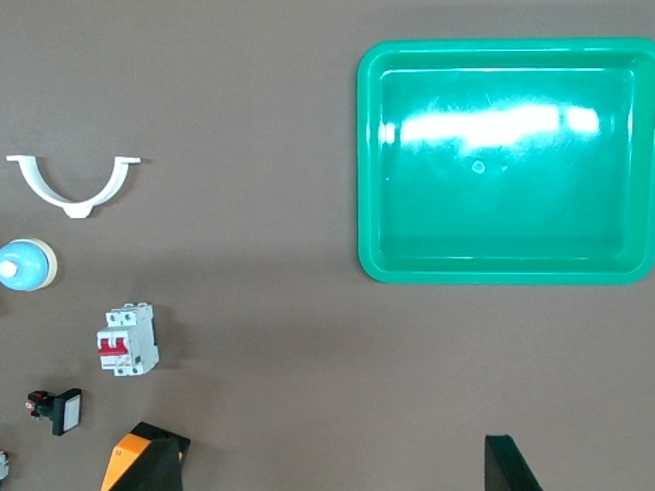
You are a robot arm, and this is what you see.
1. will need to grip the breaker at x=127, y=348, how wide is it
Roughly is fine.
The breaker at x=127, y=348: about 7 cm.
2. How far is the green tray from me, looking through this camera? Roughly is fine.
59 cm, roughly.
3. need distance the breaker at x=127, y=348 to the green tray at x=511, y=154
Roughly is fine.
Straight line: 49 cm.
